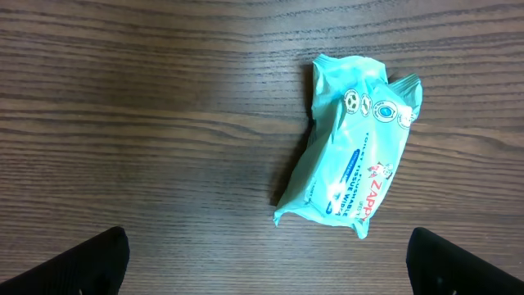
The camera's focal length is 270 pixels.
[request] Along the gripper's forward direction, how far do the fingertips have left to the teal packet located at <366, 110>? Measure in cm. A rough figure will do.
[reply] 8 centimeters
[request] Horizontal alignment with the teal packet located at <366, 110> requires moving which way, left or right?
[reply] right
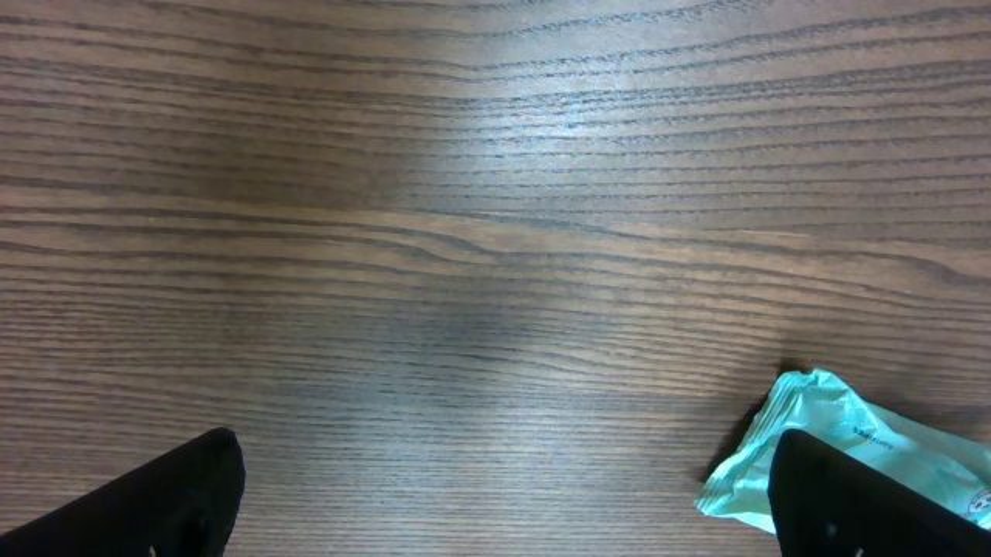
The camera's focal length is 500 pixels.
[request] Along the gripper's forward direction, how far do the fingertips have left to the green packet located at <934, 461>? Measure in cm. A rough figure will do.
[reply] 9 centimeters
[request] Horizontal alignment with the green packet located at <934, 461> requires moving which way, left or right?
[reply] right
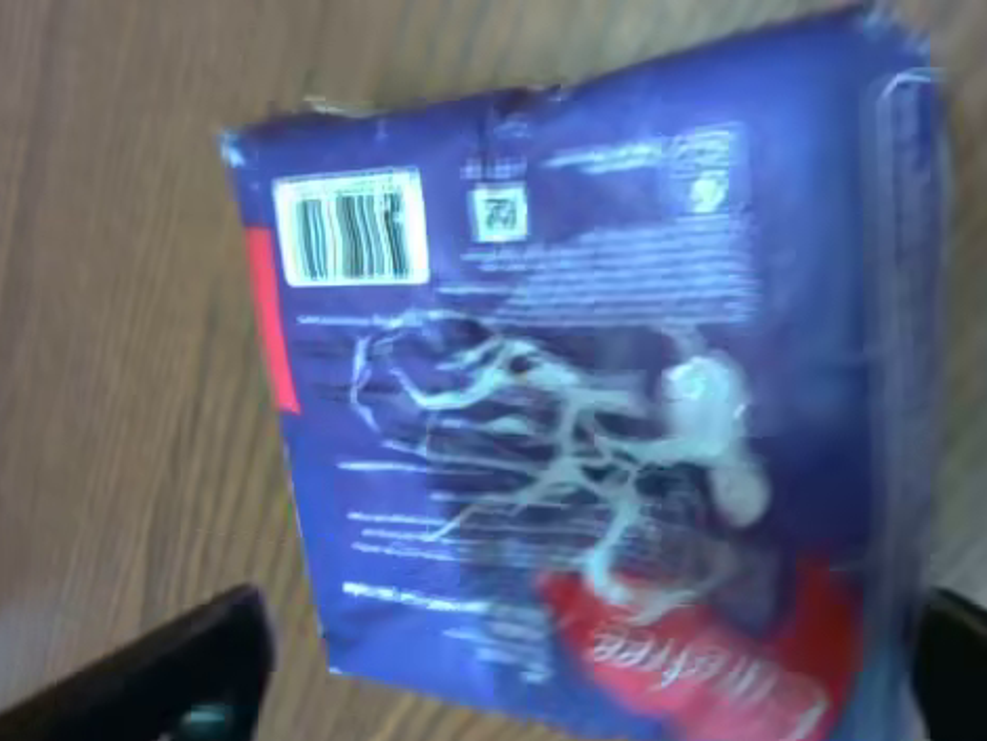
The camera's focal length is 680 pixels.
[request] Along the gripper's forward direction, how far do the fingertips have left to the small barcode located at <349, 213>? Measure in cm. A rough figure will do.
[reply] 7 centimeters
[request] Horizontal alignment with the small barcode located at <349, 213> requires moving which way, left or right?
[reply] left
